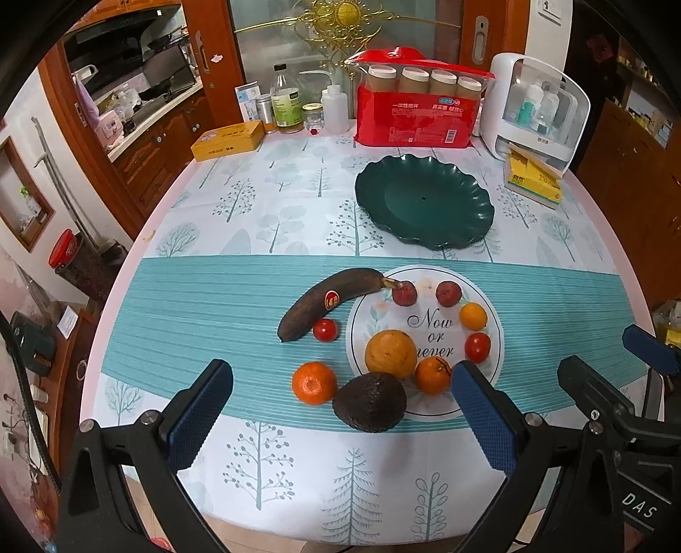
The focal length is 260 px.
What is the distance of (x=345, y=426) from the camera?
0.817ft

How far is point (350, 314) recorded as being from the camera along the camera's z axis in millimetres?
318

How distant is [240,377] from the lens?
0.281m

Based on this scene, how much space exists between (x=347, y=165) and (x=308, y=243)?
0.726 ft

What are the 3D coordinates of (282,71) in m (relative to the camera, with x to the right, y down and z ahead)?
(-0.136, -0.521, 0.455)

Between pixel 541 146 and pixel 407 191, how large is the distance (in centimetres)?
39.0

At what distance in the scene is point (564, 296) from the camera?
307 mm

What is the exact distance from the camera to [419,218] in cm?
39.2

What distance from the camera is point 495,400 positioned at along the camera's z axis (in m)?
0.074

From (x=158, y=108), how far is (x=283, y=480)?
193.3cm

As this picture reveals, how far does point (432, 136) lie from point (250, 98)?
0.494 meters

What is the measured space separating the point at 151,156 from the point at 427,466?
174.2cm

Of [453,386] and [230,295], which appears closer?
[453,386]

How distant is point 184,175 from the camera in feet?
1.759

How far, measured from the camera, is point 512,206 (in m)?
0.415

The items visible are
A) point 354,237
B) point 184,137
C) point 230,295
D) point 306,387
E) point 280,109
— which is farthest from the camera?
point 184,137

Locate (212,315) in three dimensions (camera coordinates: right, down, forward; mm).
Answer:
(-172, 37, 326)

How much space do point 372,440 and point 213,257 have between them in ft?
1.121

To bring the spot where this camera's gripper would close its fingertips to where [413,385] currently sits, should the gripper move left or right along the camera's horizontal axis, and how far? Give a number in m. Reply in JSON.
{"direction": "right", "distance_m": 0.083}

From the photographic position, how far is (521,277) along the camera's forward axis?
33.1cm

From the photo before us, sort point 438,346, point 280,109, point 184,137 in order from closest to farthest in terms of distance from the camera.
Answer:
point 438,346
point 280,109
point 184,137

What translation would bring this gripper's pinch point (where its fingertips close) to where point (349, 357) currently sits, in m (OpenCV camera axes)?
(0.012, 0.044, 0.159)

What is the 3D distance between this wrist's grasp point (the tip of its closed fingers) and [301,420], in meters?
0.168

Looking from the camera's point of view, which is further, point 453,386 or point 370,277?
point 370,277

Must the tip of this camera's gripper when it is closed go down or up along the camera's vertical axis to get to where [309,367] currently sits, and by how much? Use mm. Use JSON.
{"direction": "down", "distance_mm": 44}

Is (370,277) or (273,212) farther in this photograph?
(273,212)

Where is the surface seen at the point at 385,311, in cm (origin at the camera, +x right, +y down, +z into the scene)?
(5.7, 2.8, 31.8)
